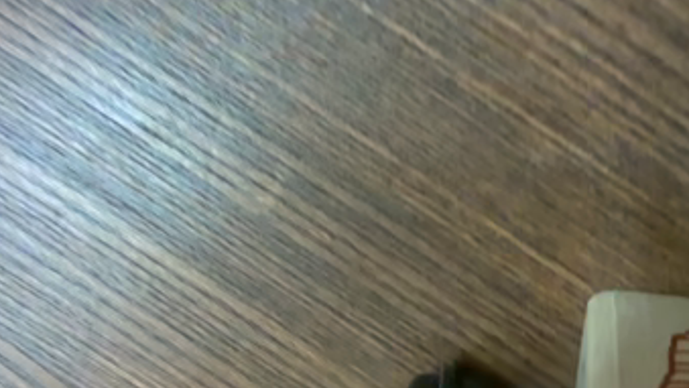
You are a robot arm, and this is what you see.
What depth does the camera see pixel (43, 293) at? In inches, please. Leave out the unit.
4.6
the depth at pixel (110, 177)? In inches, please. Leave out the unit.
4.1
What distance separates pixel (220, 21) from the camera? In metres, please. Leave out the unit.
0.089
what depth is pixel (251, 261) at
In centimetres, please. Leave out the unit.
10.1
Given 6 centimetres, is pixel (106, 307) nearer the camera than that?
no
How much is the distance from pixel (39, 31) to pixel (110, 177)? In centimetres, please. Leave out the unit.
2.3
